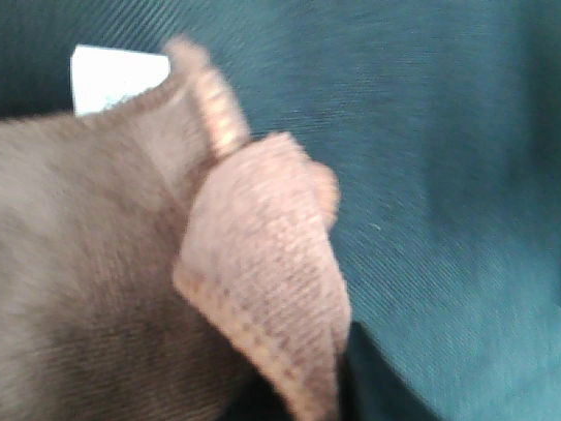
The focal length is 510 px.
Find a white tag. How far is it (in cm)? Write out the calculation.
Location: (116, 77)
Endpoints: (70, 80), (163, 80)
Apparent size = 163 − 70 = 93 px
Real size ≈ 2.6 cm
Depth = focal length × real size ÷ apparent size = 510 × 2.6 ÷ 93 = 14.3 cm
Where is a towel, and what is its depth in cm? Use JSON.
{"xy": [106, 300], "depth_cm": 13.8}
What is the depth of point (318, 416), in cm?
8.7
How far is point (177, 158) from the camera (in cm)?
14.8
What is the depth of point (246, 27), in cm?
17.3
